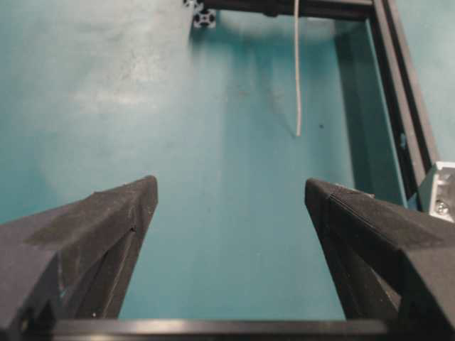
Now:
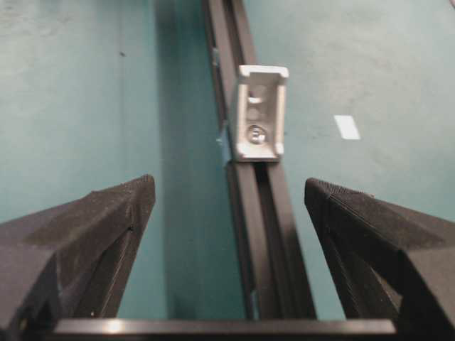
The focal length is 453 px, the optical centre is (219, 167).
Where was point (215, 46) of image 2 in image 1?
[403, 132]
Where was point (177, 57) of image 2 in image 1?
[362, 130]
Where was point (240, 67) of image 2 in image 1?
[436, 163]
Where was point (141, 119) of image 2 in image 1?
[340, 181]
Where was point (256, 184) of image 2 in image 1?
hidden
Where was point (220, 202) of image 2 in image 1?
hidden
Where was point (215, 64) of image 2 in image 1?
[402, 145]
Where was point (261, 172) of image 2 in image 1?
hidden
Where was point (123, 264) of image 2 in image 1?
on the gripper
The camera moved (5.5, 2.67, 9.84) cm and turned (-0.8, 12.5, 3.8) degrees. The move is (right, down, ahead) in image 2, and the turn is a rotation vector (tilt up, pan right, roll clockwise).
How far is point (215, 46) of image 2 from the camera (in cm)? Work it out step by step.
Same point in image 1: (403, 132)
Lens distortion: small
Corrected for the turn = (403, 132) rotated by (0.8, -12.5, -3.8) degrees = (293, 120)
Shift in x = 293 - 215 = 78 px
Pixels from centre = 293 - 219 = 74 px
Depth = (focal length * move right - pixels from centre * move ahead) / shift = (453 * 5.5 - 74 * 9.84) / 78 = (2491.5 - 728.16) / 78 = 1763.34 / 78 = 22.6 cm
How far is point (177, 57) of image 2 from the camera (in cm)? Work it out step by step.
Same point in image 1: (362, 130)
Lens distortion: small
Corrected for the turn = (362, 130) rotated by (0.8, -12.5, -3.8) degrees = (256, 119)
Shift in x = 256 - 177 = 79 px
Pixels from centre = 256 - 219 = 37 px
Depth = (focal length * move right - pixels from centre * move ahead) / shift = (453 * 5.5 - 37 * 9.84) / 79 = (2491.5 - 364.08) / 79 = 2127.42 / 79 = 26.9 cm
